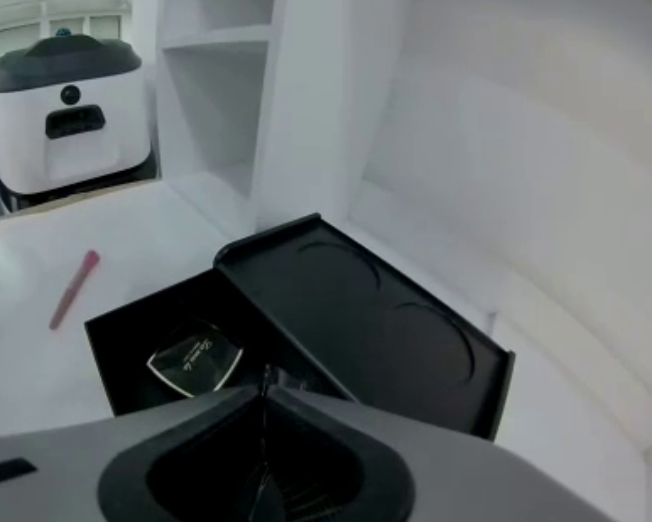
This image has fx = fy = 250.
Q1. For this image, determine the depth of the dark compact at pixel (193, 360).
A1. Approximately 0.173m.

Q2. For this image, determine the depth of pixel (200, 38).
A2. Approximately 0.223m.

Q3. For this image, determine the depth of pixel (445, 235).
A3. Approximately 0.383m.

Q4. For this image, determine the depth of pixel (487, 358).
A4. Approximately 0.204m.

Q5. For this image, determine the depth of pixel (384, 254).
A5. Approximately 0.422m.

Q6. For this image, determine the depth of pixel (120, 54).
A6. Approximately 0.456m.

